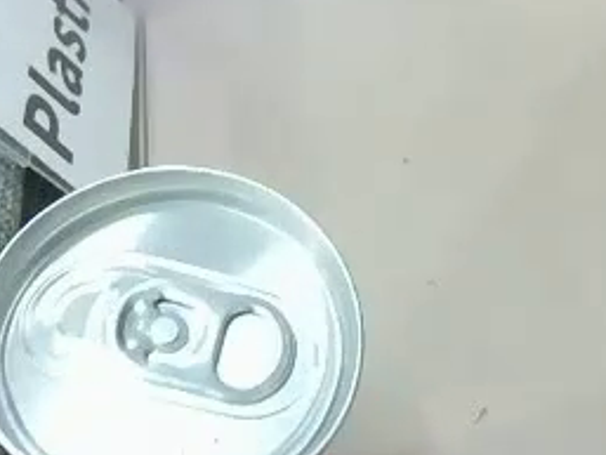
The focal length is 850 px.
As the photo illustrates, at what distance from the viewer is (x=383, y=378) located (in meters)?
0.224

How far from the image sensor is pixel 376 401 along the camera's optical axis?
220 millimetres

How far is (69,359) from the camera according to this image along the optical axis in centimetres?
10.4

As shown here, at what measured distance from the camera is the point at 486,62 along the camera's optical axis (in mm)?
283

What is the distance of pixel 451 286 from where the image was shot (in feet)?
0.773

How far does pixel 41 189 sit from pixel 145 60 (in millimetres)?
99

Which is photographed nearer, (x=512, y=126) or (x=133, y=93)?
(x=512, y=126)

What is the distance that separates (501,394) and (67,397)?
141mm

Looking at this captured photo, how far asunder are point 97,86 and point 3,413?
195mm

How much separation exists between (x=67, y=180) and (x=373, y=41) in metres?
0.123

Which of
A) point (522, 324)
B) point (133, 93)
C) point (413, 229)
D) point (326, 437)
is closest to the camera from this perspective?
point (326, 437)

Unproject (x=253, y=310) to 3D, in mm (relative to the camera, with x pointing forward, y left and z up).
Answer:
(109, 6, -11)

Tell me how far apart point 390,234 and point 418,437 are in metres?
0.064

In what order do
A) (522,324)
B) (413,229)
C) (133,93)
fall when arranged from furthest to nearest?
(133,93), (413,229), (522,324)

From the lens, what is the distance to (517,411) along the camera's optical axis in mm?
211

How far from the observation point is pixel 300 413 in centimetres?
10.1

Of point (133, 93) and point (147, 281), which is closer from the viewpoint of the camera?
point (147, 281)

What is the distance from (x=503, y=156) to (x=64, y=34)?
14.6 cm

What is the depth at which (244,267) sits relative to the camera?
0.113 metres

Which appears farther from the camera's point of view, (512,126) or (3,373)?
(512,126)

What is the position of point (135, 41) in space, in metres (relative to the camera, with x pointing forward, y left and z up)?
(0.322, 0.064, 0.073)

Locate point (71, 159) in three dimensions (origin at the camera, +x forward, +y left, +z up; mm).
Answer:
(246, 68, 21)

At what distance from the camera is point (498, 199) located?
0.819 feet
